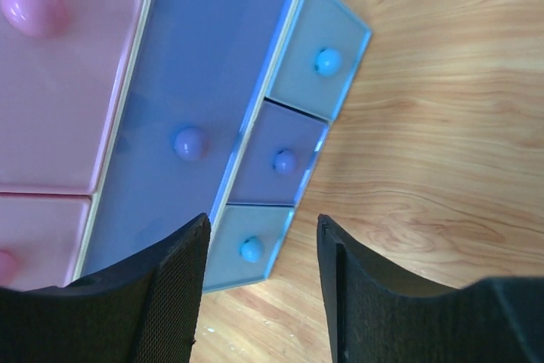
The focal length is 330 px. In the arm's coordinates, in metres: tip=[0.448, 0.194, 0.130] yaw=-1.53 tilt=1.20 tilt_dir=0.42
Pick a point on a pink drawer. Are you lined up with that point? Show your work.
Pink drawer: pixel (20, 231)
Going straight down, the gripper lands at: (378, 227)
Offset right in the picture ≈ -0.080 m
Offset up in the picture ≈ -0.005 m
Picture right, in the arm's axes = (cos(yaw), sin(yaw)) = (cos(-1.53), sin(-1.53)) = (0.041, -0.999)
Picture up, in the arm's axes = (-sin(yaw), cos(yaw)) = (0.999, 0.041)
Move = offset right × picture right + offset up × picture up = -0.080 × (0.041, -0.999) + (-0.005) × (0.999, 0.041) = (-0.008, 0.080) m
Target = tip + move = (0.448, 0.194) + (-0.008, 0.080) = (0.440, 0.274) m
Distance to move = √((-0.008)² + 0.080²) = 0.080 m
Lined up (within 0.02 m)? 0.080 ≥ 0.02, so no
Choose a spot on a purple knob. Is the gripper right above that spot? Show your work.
Purple knob: pixel (285, 162)
Going straight down, the gripper lands at: (378, 227)
Offset right in the picture ≈ -0.047 m
Offset up in the picture ≈ 0.047 m
Picture right, in the arm's axes = (cos(yaw), sin(yaw)) = (cos(-1.53), sin(-1.53)) = (0.041, -0.999)
Picture up, in the arm's axes = (-sin(yaw), cos(yaw)) = (0.999, 0.041)
Move = offset right × picture right + offset up × picture up = -0.047 × (0.041, -0.999) + 0.047 × (0.999, 0.041) = (0.045, 0.049) m
Target = tip + move = (0.448, 0.194) + (0.045, 0.049) = (0.493, 0.243) m
Distance to move = √(0.045² + 0.049²) = 0.067 m
Lined up (within 0.02 m)? 0.067 ≥ 0.02, so no
